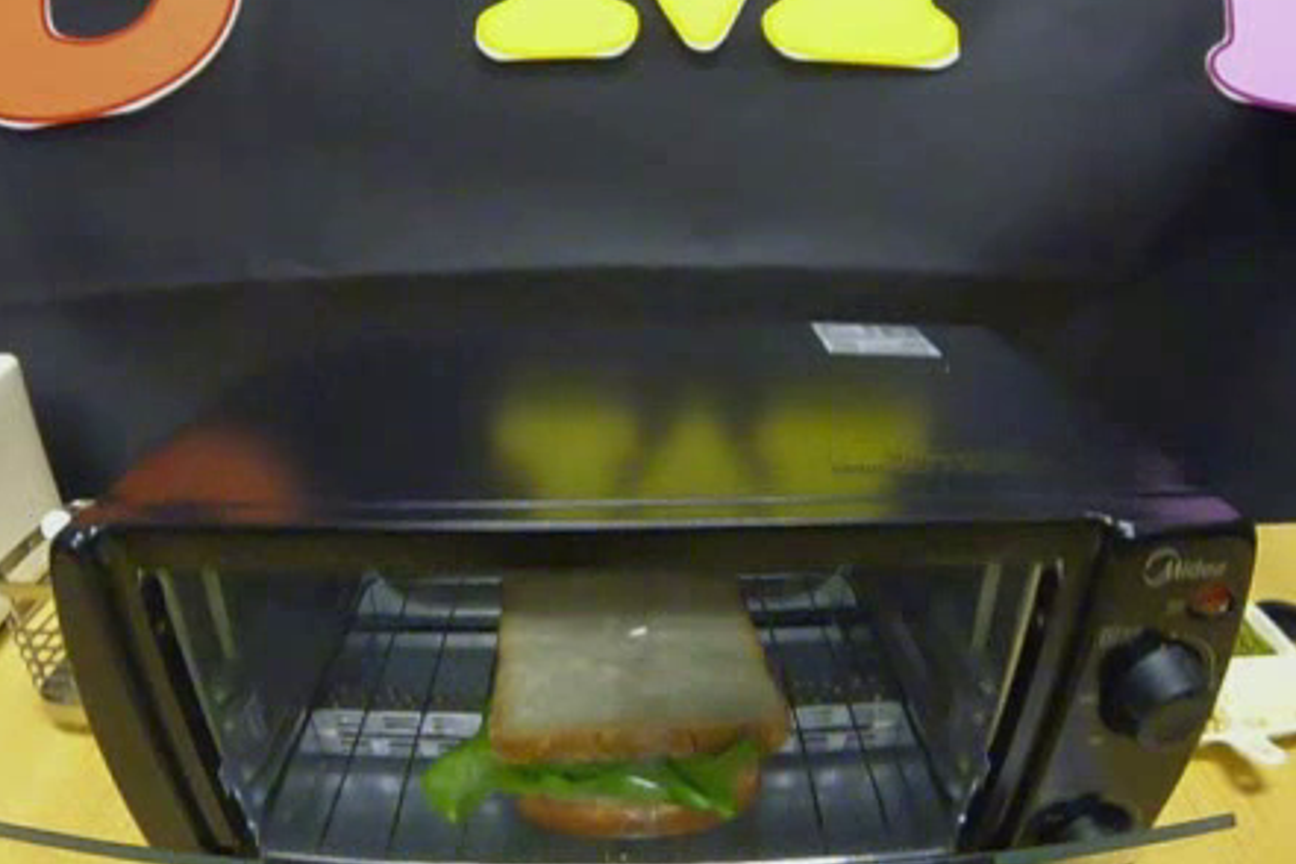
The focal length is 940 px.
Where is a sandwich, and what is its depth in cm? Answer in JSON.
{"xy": [636, 709], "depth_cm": 28.4}
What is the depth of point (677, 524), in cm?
20.7
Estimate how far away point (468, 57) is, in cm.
53.5
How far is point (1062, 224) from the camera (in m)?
0.59
